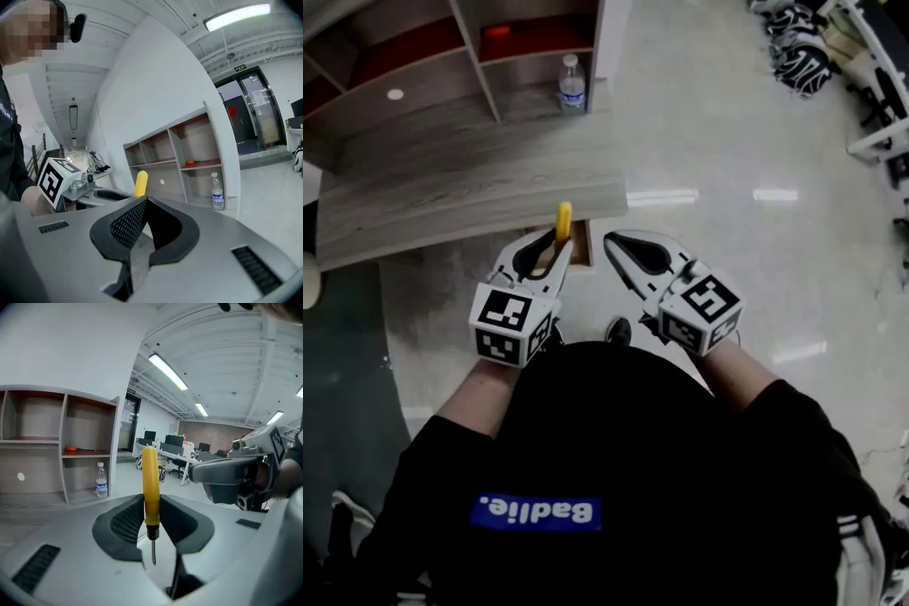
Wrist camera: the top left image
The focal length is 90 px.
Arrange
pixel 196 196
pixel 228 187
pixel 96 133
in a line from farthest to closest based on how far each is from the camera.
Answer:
pixel 96 133 → pixel 196 196 → pixel 228 187

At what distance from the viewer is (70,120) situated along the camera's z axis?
1696 millimetres

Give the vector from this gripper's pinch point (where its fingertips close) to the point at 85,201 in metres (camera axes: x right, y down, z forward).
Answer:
(-0.091, 0.025, 0.002)

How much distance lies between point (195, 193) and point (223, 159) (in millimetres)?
372

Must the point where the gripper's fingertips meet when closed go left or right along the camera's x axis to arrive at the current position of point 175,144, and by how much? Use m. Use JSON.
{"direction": "right", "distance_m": 0.164}

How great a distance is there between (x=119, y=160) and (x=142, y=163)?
58.4cm

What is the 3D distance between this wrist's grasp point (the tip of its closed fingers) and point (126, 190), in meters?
1.498

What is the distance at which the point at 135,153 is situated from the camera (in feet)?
3.372

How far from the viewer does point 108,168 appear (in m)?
1.396

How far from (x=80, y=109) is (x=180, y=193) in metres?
2.899

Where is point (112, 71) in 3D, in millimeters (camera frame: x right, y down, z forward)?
(-614, -1287, 1083)

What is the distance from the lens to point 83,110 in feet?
6.465

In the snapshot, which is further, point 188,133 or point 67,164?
point 188,133

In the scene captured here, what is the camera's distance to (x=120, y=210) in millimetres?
65

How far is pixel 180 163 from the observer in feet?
1.843

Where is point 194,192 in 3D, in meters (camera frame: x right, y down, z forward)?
(0.336, 0.316, 0.619)

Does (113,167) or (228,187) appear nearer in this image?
(228,187)

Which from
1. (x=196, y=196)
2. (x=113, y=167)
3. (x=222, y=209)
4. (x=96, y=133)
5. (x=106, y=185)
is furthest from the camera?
(x=96, y=133)

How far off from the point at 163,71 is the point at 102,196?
87.1 cm

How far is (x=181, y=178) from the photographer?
54.8 cm

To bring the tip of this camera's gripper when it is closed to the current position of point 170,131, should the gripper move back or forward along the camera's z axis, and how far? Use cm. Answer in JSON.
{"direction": "forward", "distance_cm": 44.0}

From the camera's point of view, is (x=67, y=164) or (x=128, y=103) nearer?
(x=67, y=164)

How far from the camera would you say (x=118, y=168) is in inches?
57.94

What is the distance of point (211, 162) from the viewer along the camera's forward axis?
1.486 feet

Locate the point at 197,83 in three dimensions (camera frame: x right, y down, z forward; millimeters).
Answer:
(298, -433, 453)

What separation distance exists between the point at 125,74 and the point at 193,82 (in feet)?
2.940

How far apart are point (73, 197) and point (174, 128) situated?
58.9cm
